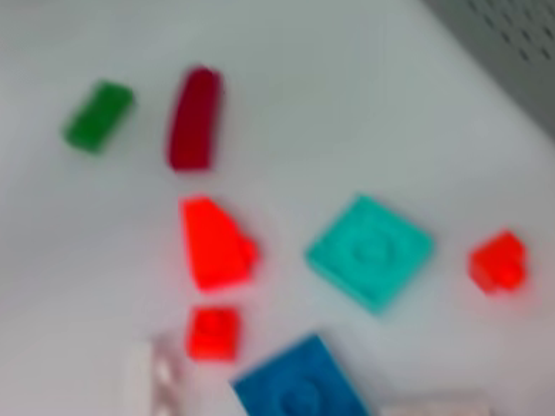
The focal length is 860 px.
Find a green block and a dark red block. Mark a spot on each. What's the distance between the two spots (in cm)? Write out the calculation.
Green block: at (98, 117), depth ≈ 36.0 cm
Dark red block: at (194, 117), depth ≈ 34.4 cm
Offset in the image plane ≈ 4.1 cm
Depth offset = 36.0 - 34.4 = 1.6 cm
Total distance = √(offset in the image plane² + depth offset²) = √(4.1² + 1.6²) = 4.4 cm
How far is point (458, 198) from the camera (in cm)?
30.8
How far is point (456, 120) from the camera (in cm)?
33.0
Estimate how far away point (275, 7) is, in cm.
39.4
